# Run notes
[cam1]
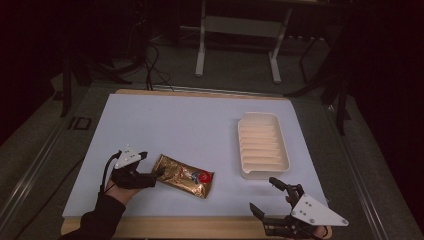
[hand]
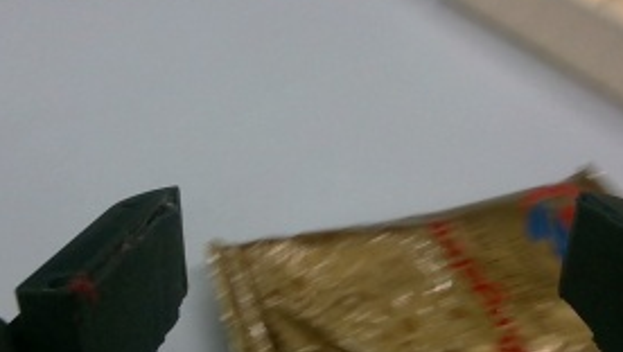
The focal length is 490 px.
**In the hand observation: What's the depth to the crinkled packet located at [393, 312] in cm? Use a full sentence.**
Measured from the camera, the crinkled packet located at [393, 312] is 17.2 centimetres away.

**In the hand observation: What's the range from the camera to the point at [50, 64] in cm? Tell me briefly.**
The depth of the point at [50, 64] is 30.4 centimetres.

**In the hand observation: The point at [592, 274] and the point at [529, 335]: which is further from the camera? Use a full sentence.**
In terms of distance to the camera, between the point at [592, 274] and the point at [529, 335] the larger belongs to the point at [529, 335].

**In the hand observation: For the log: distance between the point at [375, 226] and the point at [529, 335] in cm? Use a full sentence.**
Taking depth into account, the point at [375, 226] and the point at [529, 335] are 7.0 centimetres apart.

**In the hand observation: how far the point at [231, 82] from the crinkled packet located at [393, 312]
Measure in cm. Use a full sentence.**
As the crow flies, the point at [231, 82] to the crinkled packet located at [393, 312] is 18.6 centimetres.

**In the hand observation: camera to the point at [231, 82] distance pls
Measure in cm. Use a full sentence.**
The point at [231, 82] appears at a camera distance of 30.4 centimetres.

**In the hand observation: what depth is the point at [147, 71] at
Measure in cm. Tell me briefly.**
The point at [147, 71] sits 30.6 centimetres from the camera.

